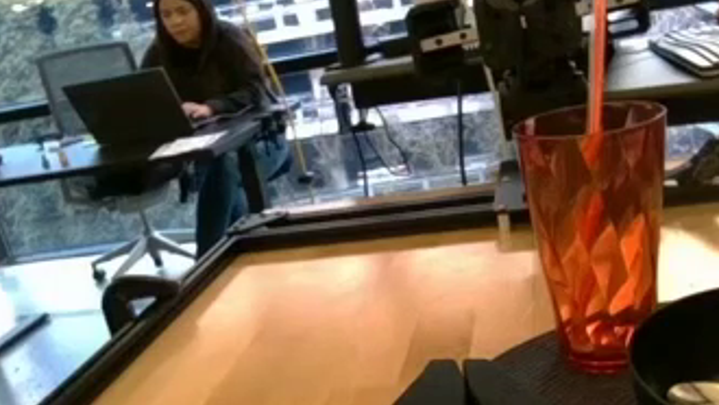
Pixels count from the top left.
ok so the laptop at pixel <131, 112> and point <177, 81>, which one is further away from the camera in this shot point <177, 81>
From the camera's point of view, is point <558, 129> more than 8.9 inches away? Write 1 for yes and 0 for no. 1
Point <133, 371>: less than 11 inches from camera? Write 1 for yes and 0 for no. 0
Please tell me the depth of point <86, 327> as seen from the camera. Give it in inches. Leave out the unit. 116.8
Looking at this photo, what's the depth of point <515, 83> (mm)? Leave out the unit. 665
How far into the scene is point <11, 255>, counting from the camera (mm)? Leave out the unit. 3768
